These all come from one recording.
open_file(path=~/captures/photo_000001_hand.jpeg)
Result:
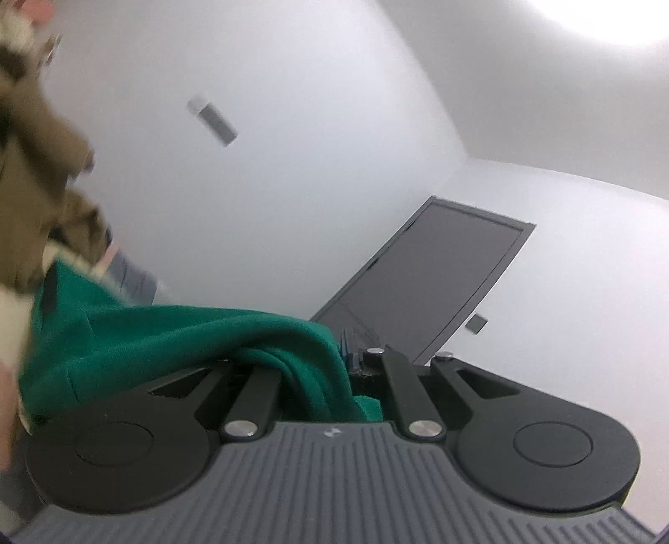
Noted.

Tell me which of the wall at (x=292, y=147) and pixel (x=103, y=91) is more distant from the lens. the wall at (x=292, y=147)
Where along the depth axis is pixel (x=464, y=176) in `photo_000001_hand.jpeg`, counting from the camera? ~8.2 ft
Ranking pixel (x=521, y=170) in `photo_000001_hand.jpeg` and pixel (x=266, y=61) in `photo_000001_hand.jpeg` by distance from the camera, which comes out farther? pixel (x=521, y=170) in `photo_000001_hand.jpeg`
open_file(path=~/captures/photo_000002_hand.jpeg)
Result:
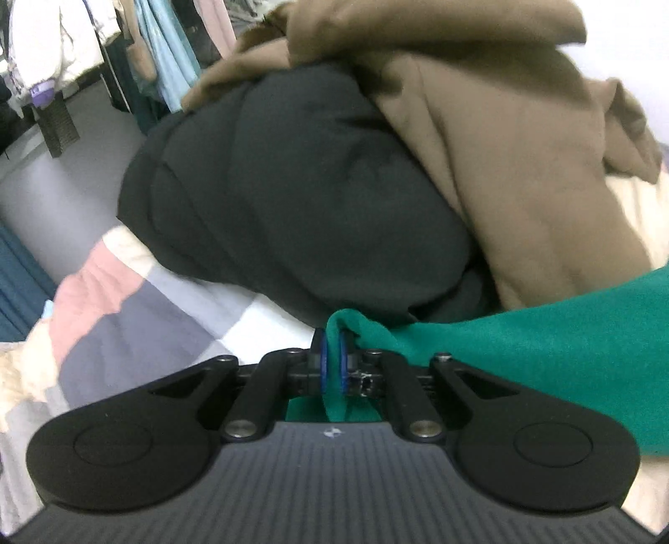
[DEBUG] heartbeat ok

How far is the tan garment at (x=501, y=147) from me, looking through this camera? ~0.6 ft
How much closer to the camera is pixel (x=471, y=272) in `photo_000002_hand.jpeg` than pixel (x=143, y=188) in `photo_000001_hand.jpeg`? 4.1 ft
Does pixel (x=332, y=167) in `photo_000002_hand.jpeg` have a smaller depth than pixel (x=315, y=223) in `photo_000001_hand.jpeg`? yes
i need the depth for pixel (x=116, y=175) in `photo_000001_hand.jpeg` ~4.3 ft
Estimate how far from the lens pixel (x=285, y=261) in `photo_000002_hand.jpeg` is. ~0.6 ft
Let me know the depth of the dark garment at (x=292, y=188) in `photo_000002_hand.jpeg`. ~0.7 ft
